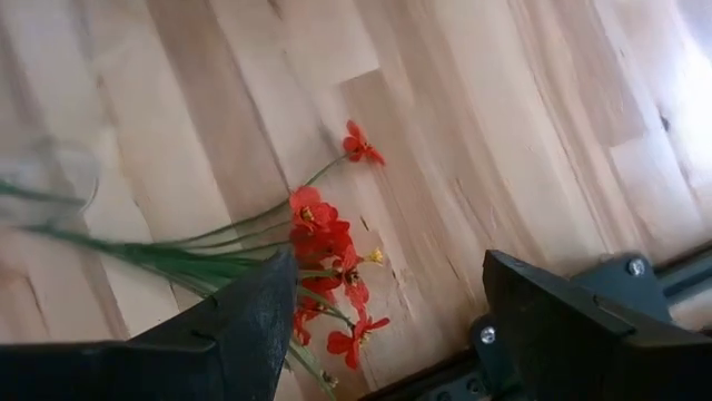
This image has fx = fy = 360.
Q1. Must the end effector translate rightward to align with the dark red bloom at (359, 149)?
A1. Nope

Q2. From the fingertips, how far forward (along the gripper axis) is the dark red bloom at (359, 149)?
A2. 14.8 cm

